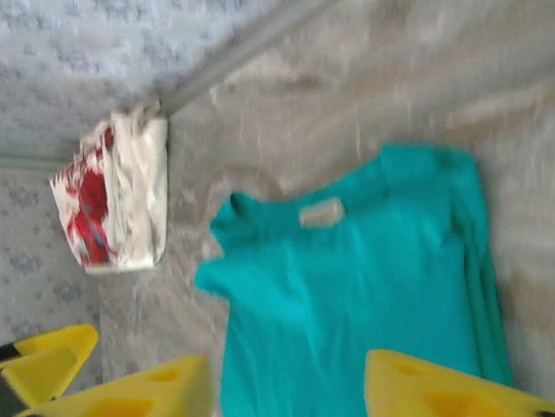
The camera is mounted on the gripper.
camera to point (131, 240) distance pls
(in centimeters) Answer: 51.4 centimeters
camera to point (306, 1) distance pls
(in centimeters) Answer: 30.9 centimeters
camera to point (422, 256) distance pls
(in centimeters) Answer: 20.5 centimeters
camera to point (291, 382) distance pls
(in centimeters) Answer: 27.1 centimeters
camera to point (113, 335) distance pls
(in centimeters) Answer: 63.1 centimeters
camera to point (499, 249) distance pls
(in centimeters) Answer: 20.1 centimeters
